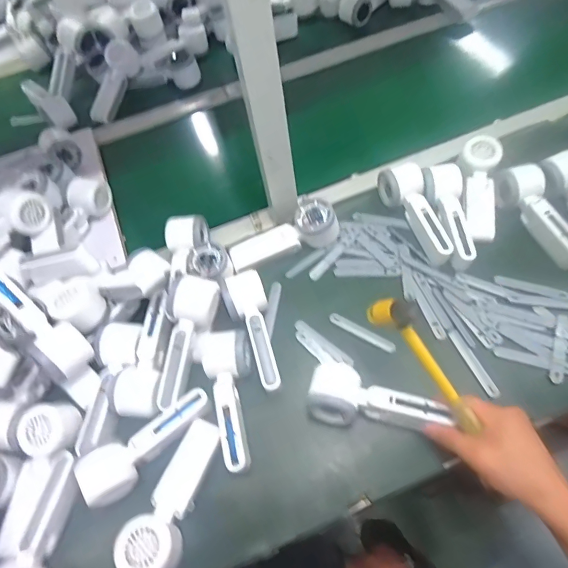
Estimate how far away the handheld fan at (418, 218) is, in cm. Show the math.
Edges: (395, 166), (437, 266)
True size: about 16.2 cm
Size in the image = sqrt((437 - 395)^2 + (266 - 166)^2) = 108 px
Focal length: about 420 px
Distance = focal length * true size / size in the image = 420 * 16.2 / 108 = 63.0 cm
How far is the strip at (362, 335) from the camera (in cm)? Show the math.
Edges: (329, 316), (396, 350)
True size: about 10.1 cm
Size in the image = sqrt((396 - 329)^2 + (350 - 316)^2) = 75 px
Distance = focal length * true size / size in the image = 420 * 10.1 / 75 = 56.6 cm
